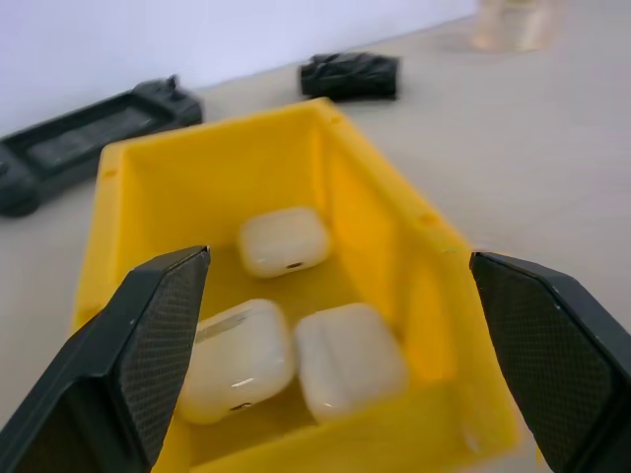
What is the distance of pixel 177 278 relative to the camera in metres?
0.079

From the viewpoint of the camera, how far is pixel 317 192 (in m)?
0.243

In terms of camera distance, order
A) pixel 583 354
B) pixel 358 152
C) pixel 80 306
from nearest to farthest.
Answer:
pixel 583 354 < pixel 80 306 < pixel 358 152

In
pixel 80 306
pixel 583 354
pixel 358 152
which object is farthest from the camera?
pixel 358 152

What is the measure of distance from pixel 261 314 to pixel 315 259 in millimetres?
53

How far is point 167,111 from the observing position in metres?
0.410

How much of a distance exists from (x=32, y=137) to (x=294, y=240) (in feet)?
1.105

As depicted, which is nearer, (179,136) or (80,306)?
(80,306)

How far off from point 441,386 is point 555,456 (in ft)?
0.136

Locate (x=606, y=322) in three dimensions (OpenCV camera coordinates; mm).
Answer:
(48, 14, 63)

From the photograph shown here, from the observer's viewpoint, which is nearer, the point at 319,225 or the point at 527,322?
the point at 527,322

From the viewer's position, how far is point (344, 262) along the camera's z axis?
0.756 ft

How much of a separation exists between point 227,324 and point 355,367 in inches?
2.36

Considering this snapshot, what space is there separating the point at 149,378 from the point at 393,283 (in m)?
0.123

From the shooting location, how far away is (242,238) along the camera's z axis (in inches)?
8.91

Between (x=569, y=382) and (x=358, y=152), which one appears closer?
(x=569, y=382)

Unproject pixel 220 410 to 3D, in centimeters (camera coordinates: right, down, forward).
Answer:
(-3.7, 6.9, 15.4)

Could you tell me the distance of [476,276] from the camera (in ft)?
0.313

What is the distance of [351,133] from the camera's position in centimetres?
19.7

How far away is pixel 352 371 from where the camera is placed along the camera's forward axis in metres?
0.151

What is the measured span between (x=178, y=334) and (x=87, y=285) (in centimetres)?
7.5

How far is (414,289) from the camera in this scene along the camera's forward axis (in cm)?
15.2

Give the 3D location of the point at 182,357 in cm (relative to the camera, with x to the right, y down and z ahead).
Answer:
(-2.7, 2.5, 8.0)
